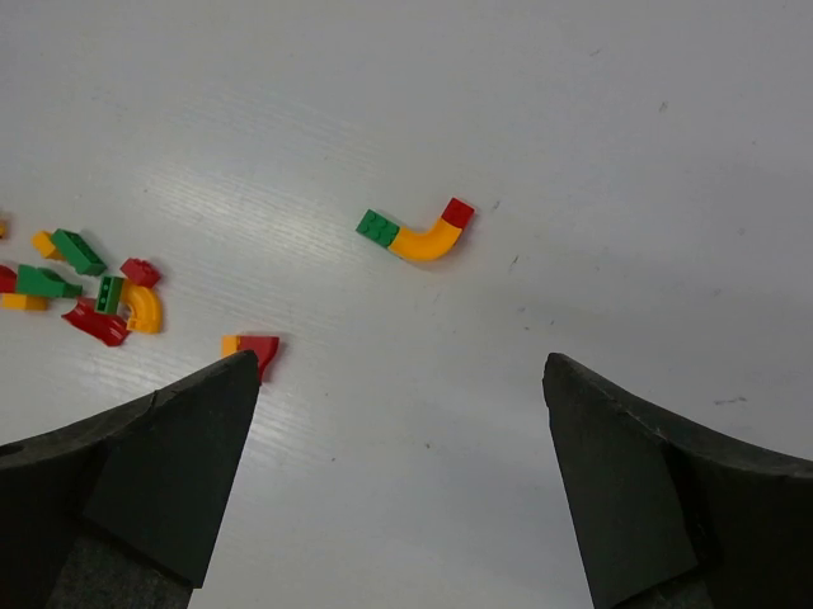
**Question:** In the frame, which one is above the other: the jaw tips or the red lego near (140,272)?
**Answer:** In the frame, the red lego near (140,272) is above the jaw tips.

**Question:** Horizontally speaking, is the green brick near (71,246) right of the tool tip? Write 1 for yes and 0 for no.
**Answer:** 0

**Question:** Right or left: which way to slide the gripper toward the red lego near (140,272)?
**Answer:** Left, as far as I can tell.

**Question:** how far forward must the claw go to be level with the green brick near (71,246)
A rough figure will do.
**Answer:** 14 centimetres forward.

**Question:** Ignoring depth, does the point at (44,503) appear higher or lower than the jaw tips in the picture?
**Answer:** In the picture, the point at (44,503) appears lower than the jaw tips.

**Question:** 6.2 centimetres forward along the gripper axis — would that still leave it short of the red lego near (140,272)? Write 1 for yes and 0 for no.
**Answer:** 1

